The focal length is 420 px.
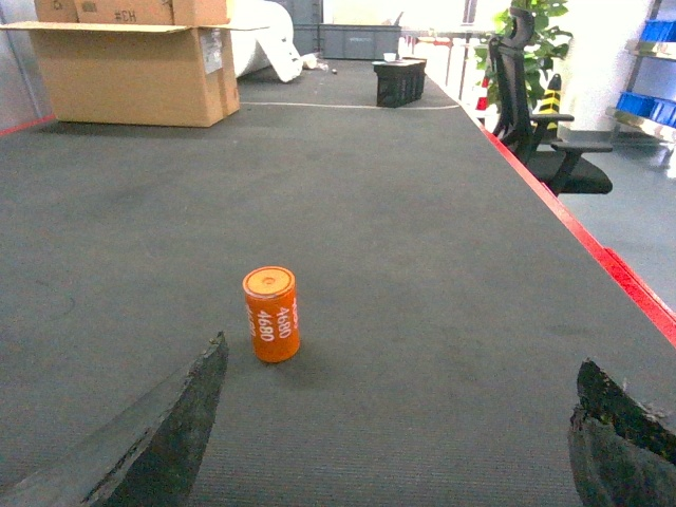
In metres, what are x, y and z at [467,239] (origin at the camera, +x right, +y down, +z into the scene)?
(0.184, -0.036, 0.637)

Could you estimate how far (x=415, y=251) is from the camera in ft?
1.965

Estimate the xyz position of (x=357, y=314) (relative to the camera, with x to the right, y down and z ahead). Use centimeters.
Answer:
(1.4, 5.6, 46.9)

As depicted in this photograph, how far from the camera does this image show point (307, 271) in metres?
0.543

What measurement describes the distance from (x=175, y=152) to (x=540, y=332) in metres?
0.865

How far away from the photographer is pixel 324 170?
2.921 feet

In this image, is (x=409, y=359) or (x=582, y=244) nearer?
(x=409, y=359)

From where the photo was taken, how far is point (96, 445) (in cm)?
6.8

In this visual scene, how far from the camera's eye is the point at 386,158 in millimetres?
969

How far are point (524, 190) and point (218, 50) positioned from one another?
0.917m

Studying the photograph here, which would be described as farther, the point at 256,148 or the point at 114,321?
the point at 256,148

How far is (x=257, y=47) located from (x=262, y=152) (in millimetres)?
1159

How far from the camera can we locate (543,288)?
52.4cm

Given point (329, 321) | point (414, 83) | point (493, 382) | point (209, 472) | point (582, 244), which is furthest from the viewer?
point (414, 83)

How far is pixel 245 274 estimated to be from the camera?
537mm

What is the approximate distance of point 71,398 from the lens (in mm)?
365

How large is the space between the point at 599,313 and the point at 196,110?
3.528 feet
